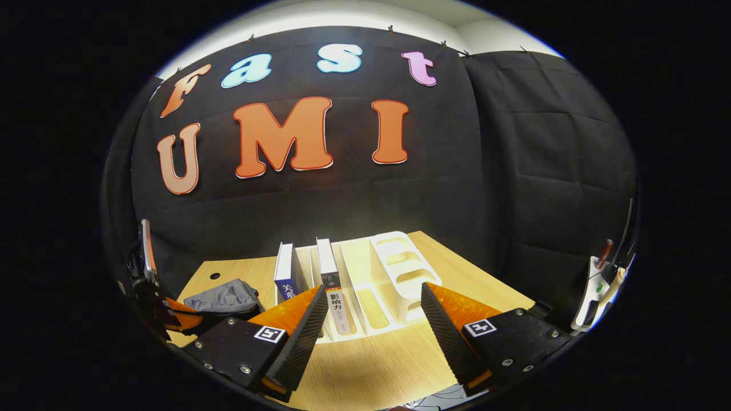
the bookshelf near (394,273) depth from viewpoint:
37.2 cm
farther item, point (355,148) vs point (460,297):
point (355,148)
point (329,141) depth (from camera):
57.7 cm
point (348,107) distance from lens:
54.4 cm
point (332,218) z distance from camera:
69.8 cm
